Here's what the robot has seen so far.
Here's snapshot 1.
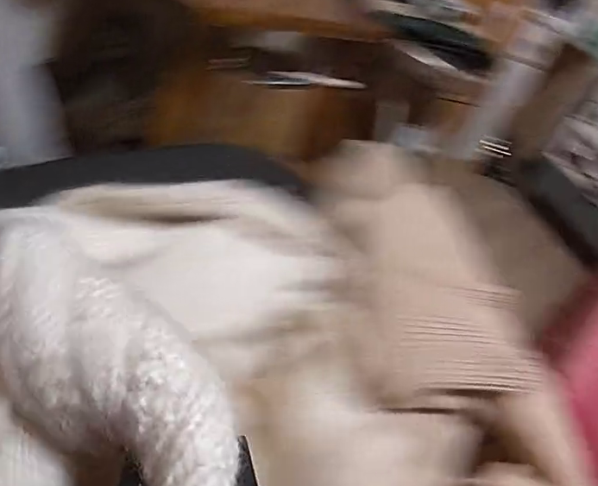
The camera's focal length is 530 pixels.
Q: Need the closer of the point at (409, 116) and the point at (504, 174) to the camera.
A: point at (409, 116)
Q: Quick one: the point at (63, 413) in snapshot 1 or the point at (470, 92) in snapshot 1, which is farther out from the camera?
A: point at (470, 92) in snapshot 1
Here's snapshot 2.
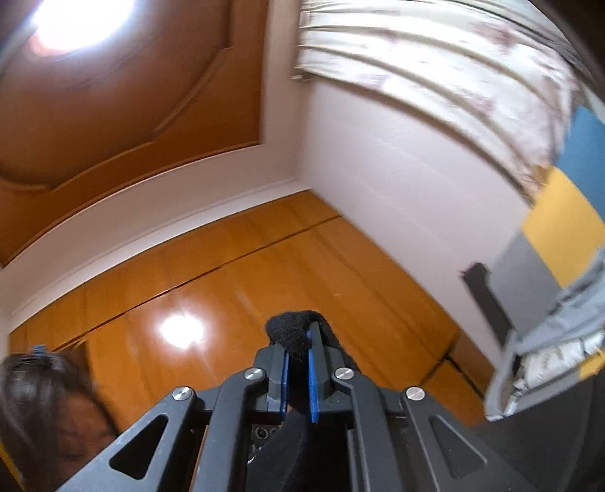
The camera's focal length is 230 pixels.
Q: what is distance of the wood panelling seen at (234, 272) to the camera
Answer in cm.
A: 153.0
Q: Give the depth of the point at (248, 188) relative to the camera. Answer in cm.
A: 209.3
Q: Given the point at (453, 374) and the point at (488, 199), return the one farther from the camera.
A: point at (453, 374)
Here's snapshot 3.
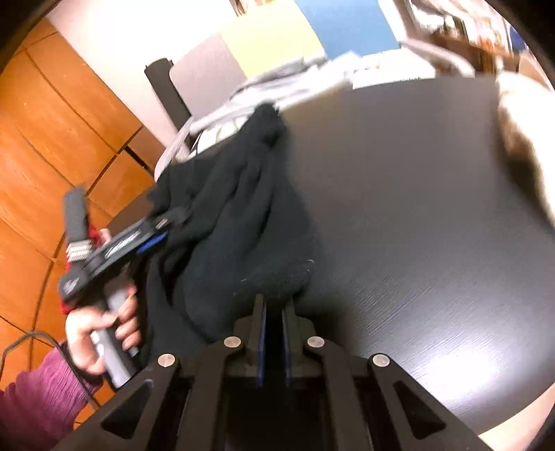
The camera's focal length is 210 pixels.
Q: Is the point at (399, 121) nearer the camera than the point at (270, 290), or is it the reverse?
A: point at (270, 290)
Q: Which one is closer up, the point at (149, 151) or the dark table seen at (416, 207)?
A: dark table seen at (416, 207)
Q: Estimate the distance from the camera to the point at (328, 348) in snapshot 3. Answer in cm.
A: 7.5
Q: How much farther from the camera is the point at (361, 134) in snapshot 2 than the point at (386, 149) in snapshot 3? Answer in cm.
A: 129.6
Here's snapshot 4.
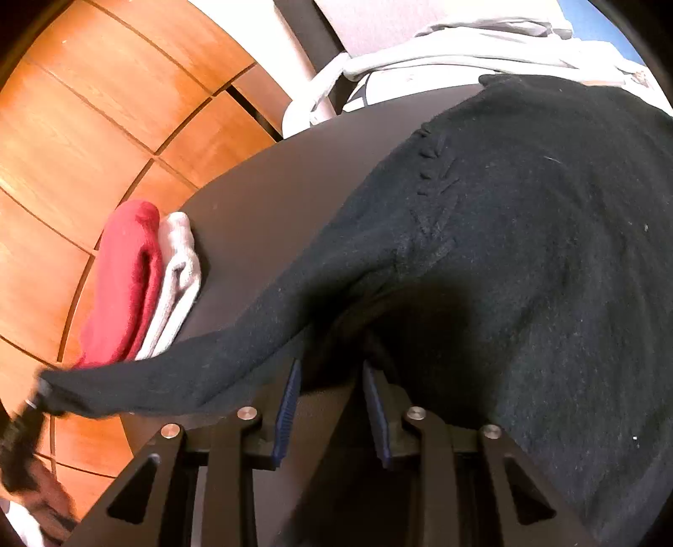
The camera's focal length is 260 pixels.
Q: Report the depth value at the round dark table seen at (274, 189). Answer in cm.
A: 28.6
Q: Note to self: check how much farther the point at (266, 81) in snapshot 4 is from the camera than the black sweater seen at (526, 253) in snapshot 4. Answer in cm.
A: 83.2
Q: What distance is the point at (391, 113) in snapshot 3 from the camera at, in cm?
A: 25.4
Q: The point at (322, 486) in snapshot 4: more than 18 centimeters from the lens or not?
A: Nope.
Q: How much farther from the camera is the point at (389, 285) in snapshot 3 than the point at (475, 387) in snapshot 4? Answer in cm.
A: 5.2
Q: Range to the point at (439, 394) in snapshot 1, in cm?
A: 31.0
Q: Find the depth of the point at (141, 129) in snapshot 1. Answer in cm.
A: 103.1
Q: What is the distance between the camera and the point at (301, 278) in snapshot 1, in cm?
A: 32.2
